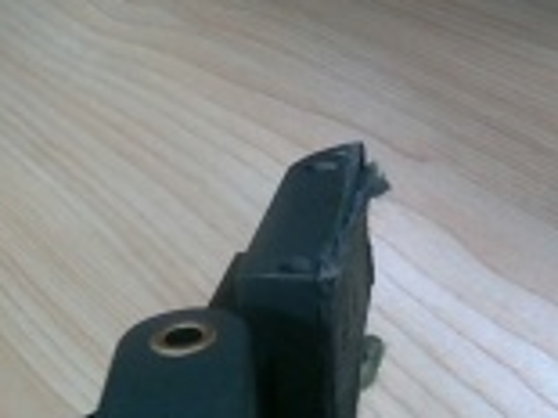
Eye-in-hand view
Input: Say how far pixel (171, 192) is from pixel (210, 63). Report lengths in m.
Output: 0.058 m
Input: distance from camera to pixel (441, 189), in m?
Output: 0.225 m
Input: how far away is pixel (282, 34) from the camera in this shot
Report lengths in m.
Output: 0.291 m
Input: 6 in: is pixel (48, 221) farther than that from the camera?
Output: Yes
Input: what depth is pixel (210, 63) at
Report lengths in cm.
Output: 29.9 cm
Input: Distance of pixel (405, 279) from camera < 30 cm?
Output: Yes
